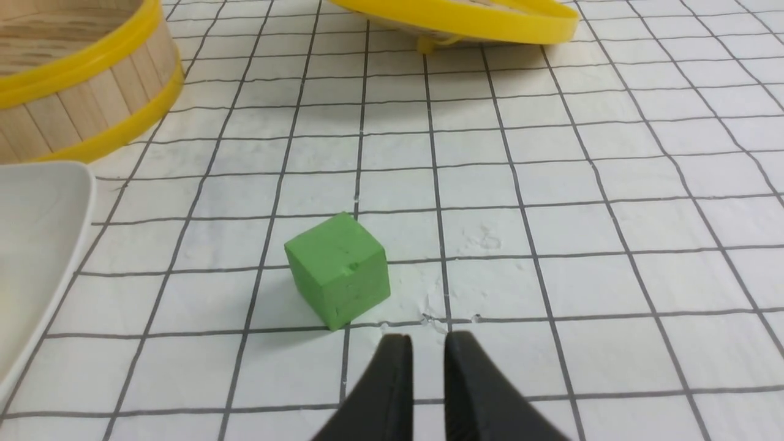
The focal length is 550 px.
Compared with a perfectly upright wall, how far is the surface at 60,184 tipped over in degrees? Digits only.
55
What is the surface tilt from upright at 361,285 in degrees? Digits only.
2
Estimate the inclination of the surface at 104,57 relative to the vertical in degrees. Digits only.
4
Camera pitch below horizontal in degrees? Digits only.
43
